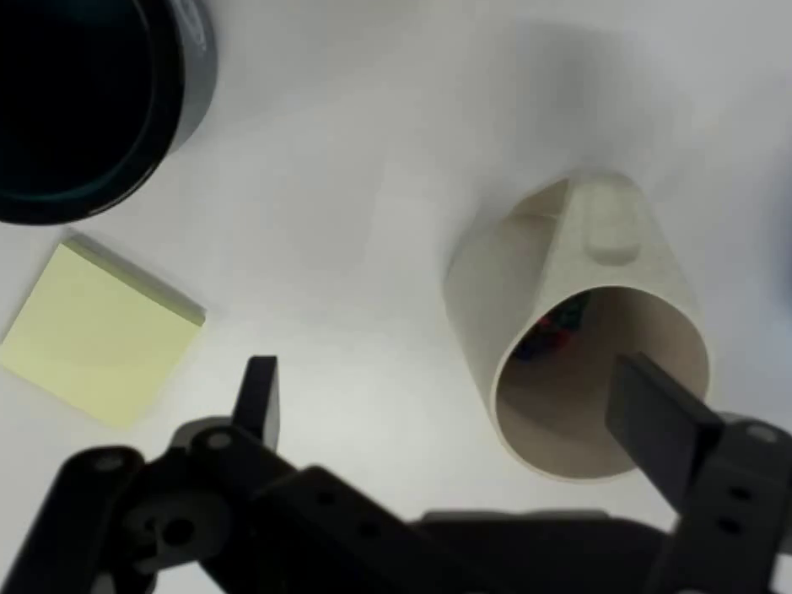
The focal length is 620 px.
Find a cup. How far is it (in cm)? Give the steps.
Location: (576, 242)
Endpoints: (476, 384), (685, 279)
Size in the image = sqrt((685 - 476)^2 + (384 - 279)^2) = 234 px
True size ≈ 7.6 cm
Depth = focal length * true size / size in the image = 620 * 7.6 / 234 = 20.1 cm
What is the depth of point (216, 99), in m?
0.27
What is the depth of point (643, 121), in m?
0.28
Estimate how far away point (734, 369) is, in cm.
32.7
